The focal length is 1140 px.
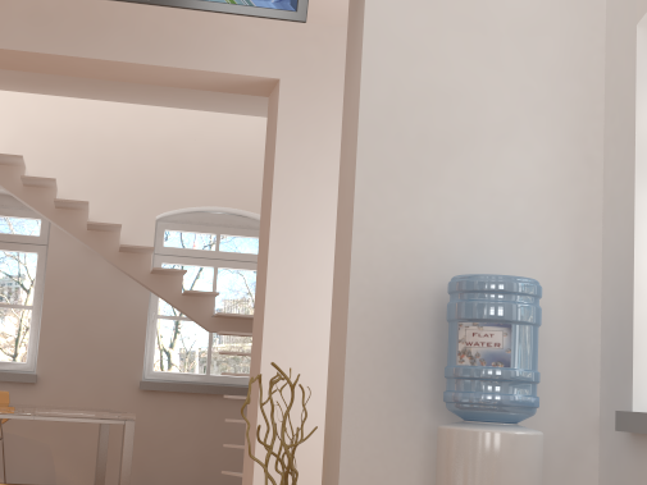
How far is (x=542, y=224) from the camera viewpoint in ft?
16.3

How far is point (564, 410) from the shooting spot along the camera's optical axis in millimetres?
4883

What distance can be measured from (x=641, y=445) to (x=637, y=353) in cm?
37

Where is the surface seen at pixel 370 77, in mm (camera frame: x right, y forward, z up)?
(205, 4889, 715)

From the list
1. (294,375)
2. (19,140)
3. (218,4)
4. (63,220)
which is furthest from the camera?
(19,140)

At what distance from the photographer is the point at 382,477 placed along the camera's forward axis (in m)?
4.70

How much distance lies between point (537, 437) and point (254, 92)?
3.98m

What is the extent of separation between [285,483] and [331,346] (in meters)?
0.62

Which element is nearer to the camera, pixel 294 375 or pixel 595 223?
pixel 595 223

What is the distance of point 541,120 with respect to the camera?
198 inches

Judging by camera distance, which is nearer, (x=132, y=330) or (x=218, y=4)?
(x=218, y=4)

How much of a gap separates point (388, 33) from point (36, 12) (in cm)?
306

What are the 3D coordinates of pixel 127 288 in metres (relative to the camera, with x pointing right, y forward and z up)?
(-1.88, 10.91, -0.44)

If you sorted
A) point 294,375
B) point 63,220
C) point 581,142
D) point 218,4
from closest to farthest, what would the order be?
point 218,4 → point 581,142 → point 294,375 → point 63,220

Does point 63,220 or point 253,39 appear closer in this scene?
point 253,39

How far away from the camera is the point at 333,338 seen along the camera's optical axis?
16.4ft

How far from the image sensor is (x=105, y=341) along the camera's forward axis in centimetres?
1081

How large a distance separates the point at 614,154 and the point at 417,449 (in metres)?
1.54

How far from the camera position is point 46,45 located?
708 centimetres

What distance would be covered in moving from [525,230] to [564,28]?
37.3 inches

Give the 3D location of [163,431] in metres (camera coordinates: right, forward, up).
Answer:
(-1.52, 10.82, -1.79)

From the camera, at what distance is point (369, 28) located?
4916 mm

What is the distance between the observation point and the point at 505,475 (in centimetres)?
432
